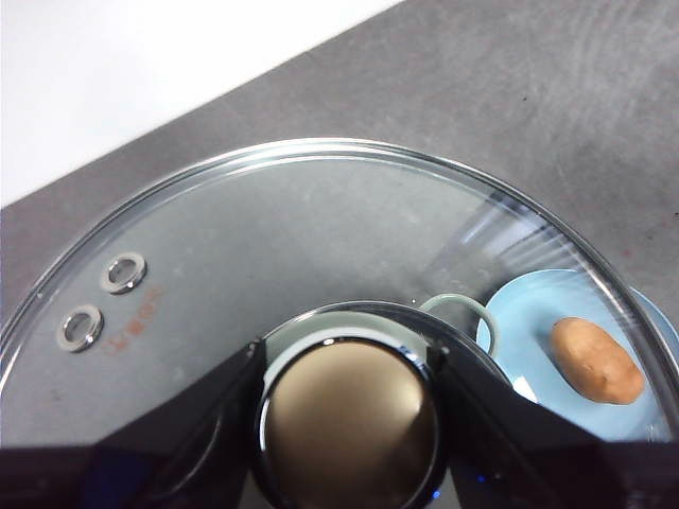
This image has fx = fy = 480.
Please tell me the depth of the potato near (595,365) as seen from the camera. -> 44.1 cm
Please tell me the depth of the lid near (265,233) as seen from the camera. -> 55.2 cm
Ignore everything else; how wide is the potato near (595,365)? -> 5.6 cm
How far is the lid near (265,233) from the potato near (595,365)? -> 36.1 cm
